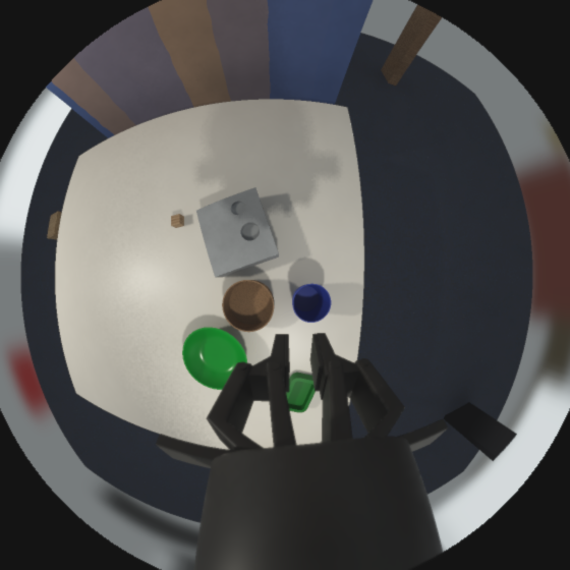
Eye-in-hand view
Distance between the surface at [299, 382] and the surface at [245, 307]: 7 in
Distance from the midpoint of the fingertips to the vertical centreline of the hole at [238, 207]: 7 in
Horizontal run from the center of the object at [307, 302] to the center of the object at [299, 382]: 7 in
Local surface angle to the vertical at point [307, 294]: 90°
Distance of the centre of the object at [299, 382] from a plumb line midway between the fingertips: 7 in
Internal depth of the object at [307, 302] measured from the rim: 2 in
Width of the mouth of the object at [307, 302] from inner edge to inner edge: 2 in
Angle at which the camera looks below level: 87°
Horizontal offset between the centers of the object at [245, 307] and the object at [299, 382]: 8 in
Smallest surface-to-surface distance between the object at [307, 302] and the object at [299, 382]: 4 in
